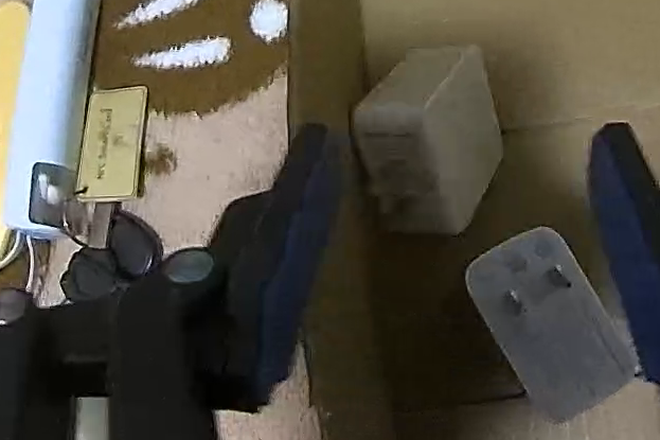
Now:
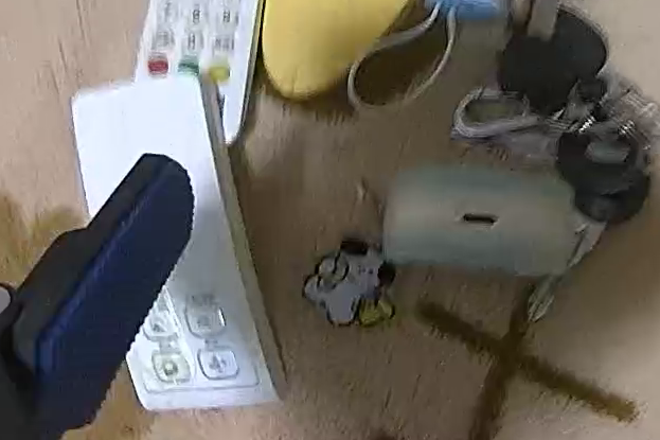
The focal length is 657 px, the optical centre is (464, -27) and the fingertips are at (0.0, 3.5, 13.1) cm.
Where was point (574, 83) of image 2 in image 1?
[121, 290]
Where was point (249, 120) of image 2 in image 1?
out of view
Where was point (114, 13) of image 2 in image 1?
out of view
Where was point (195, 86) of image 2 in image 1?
out of view
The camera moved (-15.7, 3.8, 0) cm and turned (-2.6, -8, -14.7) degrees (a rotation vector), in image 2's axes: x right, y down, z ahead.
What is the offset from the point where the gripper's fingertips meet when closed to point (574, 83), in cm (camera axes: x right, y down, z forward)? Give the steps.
In image 1: (121, 290)
Lens distortion: too large to triangulate
Depth: about 21.6 cm
Right of the camera = (x - centre x) * depth / focal length = (574 - 464) * 21.6 / 657 = 3.6 cm
Down from the camera = (y - centre y) * depth / focal length = (83 - (-27)) * 21.6 / 657 = 3.6 cm
From the fingertips = (right, down, depth) - fingertips = (3.6, 3.6, 21.6) - (0.0, 3.5, 13.1) = (3.6, 0.1, 8.5) cm
Would the fingertips close on that exact spot? no
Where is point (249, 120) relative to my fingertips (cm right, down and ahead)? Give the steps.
In image 1: out of view, so can't triangulate
Depth: about 21.8 cm
Right of the camera: about -7.6 cm
Down from the camera: about 5.2 cm
From the fingertips = (right, down, depth) - fingertips = (-7.6, 5.2, 21.8) - (0.0, 3.5, 13.1) = (-7.6, 1.7, 8.7) cm
Would the fingertips close on that exact spot? no
